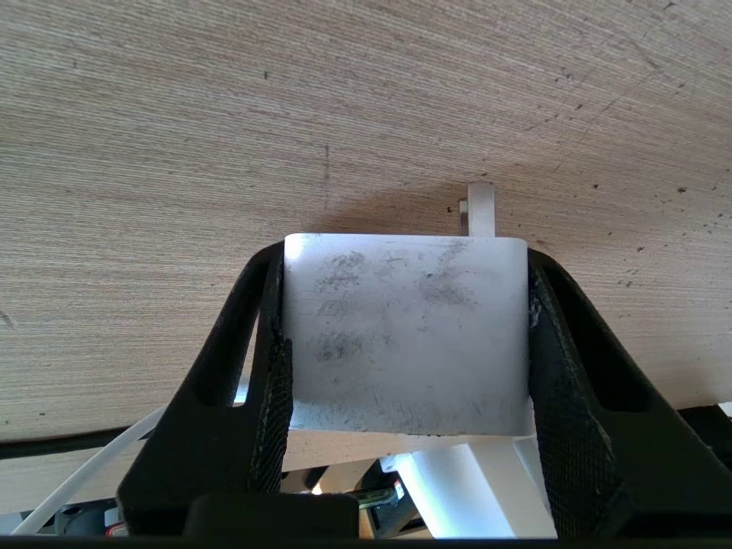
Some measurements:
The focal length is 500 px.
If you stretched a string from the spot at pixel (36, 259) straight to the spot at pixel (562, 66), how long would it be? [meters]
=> approx. 0.122 m
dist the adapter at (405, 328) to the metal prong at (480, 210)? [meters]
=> approx. 0.037 m
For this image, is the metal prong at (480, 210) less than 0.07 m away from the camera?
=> no
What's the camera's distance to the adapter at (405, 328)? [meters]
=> approx. 0.113 m
